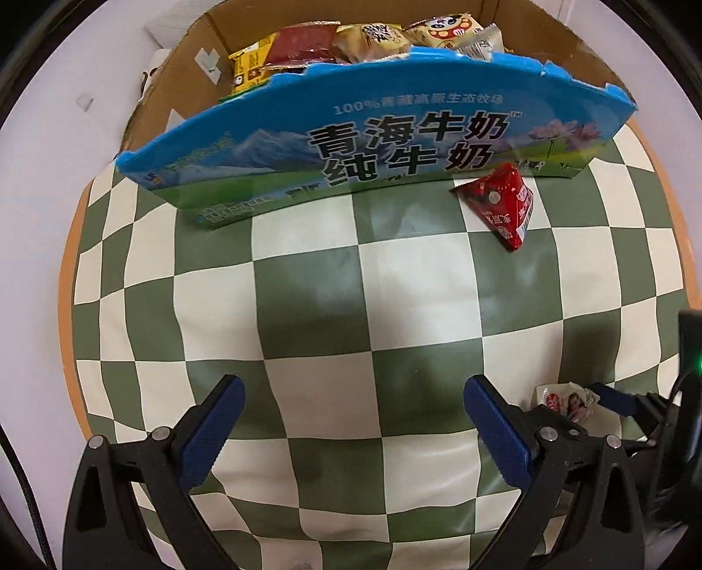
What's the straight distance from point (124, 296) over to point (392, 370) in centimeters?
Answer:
~25.6 cm.
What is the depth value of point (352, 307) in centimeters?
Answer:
~17.2 cm.
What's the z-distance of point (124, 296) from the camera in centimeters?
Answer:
~19.1 cm.
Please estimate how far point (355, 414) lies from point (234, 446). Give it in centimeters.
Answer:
~10.6 cm.
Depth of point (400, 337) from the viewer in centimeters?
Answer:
~17.0 cm.
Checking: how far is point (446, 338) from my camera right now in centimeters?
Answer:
~16.7 cm.
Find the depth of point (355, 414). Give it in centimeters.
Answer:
~17.2 cm.
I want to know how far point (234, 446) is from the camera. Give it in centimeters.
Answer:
~17.9 cm.
